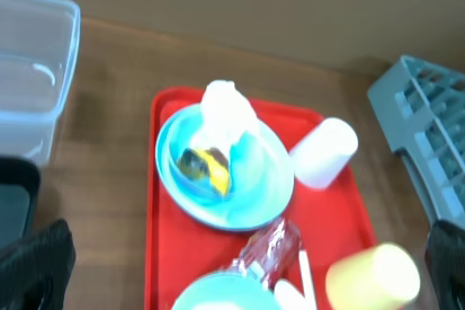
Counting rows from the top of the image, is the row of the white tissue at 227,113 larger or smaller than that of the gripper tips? Smaller.
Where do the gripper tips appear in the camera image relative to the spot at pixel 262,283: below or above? Above.
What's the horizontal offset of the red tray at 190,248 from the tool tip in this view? Left: 0.066 m.
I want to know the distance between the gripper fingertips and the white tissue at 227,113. ~0.340 m.
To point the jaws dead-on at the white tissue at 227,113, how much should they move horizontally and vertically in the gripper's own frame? Left: 0.029 m, then down: 0.123 m.
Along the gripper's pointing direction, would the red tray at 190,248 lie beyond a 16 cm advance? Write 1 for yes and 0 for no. 1
